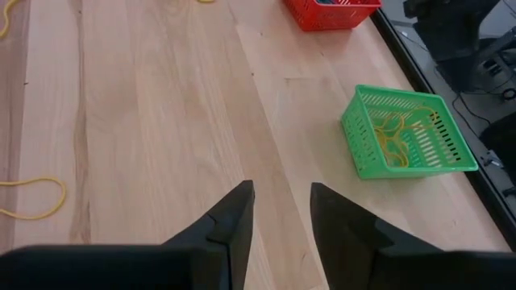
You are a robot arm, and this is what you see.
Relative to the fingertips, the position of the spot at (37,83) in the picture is higher.
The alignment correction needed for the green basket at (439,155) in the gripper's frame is 0.236 metres to the right and 0.081 metres down.
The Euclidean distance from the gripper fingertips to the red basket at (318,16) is 0.372 metres.
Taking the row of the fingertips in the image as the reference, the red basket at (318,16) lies above it.
